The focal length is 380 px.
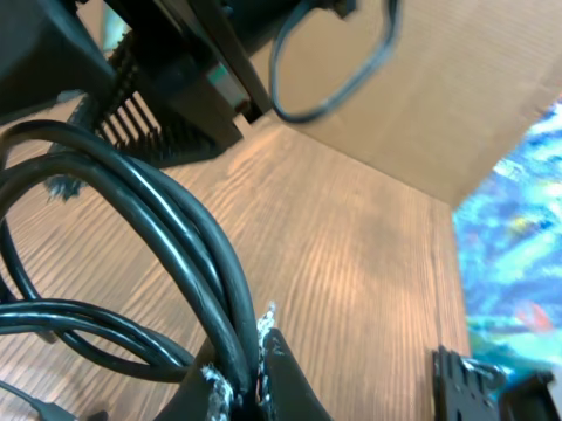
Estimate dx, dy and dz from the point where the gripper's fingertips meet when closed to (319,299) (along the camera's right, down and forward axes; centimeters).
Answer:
(5.7, 8.3, 40.7)

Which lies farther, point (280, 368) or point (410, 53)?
point (410, 53)

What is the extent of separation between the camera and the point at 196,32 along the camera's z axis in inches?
4.06

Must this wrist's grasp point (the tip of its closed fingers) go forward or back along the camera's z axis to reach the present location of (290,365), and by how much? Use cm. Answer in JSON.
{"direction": "back", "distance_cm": 2.3}

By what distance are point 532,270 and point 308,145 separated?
0.568 m

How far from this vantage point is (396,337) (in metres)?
0.506

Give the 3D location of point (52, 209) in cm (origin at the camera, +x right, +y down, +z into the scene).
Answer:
(-28.1, -0.1, 44.6)

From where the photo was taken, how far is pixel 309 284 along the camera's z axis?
1.689 ft

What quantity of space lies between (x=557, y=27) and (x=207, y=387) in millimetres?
764

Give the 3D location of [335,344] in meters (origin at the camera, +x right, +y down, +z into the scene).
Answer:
(0.064, 0.161, 0.462)

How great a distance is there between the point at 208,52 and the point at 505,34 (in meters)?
0.687

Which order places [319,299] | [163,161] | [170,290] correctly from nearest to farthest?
1. [163,161]
2. [170,290]
3. [319,299]

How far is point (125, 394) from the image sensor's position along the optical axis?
334mm

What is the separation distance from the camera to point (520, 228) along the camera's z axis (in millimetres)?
824

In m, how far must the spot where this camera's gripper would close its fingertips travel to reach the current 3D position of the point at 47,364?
0.325

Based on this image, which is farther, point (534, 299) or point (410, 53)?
point (534, 299)

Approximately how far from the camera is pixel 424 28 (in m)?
0.655

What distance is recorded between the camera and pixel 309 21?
0.693 m

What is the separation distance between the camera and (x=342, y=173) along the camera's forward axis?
0.761 meters

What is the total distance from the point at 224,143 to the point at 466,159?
28.29 inches

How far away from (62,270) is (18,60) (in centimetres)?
38.0

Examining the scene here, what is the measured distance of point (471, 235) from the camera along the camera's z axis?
0.866 metres

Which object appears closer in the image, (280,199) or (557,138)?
(280,199)

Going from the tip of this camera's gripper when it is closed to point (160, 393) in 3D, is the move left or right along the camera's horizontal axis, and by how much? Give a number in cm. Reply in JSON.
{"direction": "left", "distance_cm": 10.4}

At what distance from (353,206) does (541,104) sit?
36.0cm

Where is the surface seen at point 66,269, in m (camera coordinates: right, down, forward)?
(-0.235, 0.065, 0.398)

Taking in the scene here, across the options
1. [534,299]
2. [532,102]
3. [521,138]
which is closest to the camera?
[532,102]
